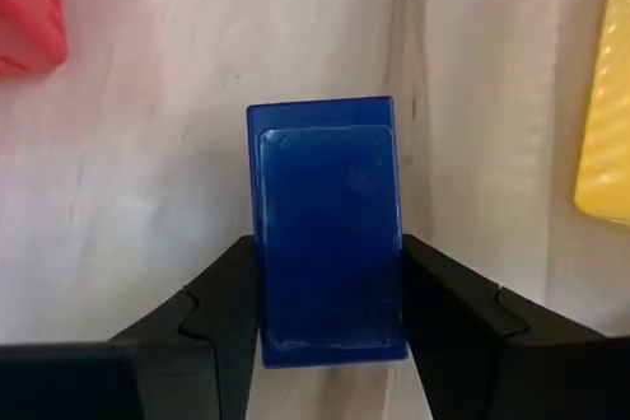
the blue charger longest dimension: 6.0 centimetres
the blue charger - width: 3.3 centimetres
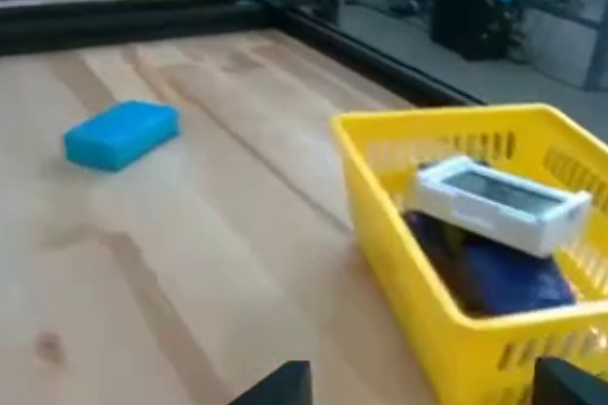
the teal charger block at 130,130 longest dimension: 6.8 centimetres
